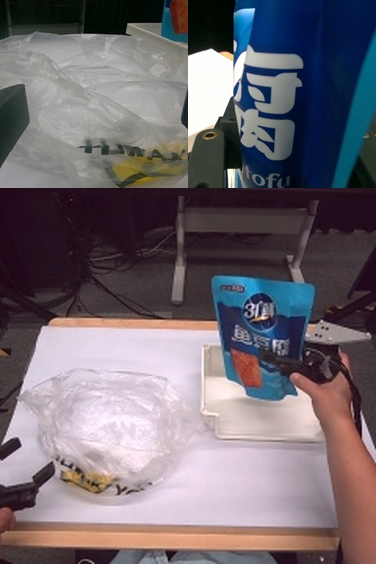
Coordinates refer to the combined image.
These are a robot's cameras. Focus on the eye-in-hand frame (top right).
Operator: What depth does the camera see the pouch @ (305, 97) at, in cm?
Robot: 5.8 cm
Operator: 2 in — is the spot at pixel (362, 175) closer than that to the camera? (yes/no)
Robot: No
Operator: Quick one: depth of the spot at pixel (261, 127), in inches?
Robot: 2.5 in
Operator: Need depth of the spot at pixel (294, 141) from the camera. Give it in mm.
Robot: 65 mm
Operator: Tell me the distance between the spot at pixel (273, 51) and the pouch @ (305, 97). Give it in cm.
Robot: 1.9 cm
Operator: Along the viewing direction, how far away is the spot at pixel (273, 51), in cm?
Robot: 5.2 cm
